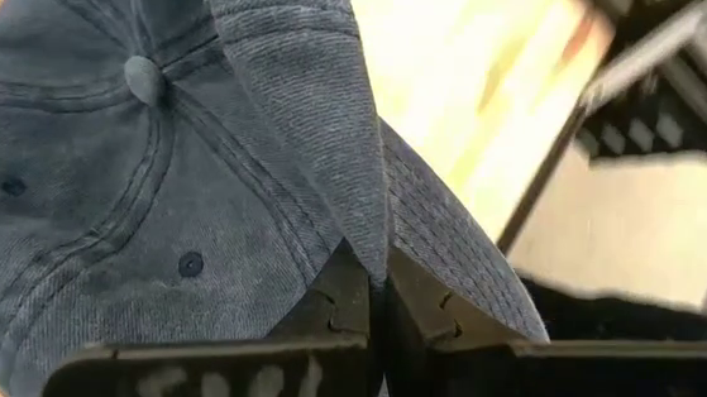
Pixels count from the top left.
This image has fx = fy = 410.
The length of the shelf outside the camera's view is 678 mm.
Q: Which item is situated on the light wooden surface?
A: A greyish-blue cap is on the light wooden surface.
Q: Check whether the top button at column 146, row 79 measures more than 3 cm from side to side. (Y/N)
A: N.
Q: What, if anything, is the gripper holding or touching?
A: A greyish-blue fabric cap
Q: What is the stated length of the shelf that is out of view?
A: 678 mm
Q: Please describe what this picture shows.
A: A dark gripper pinches the fabric of a greyish-blue cap over a light wooden surface, with a pale floor and blurred dark objects in the background.
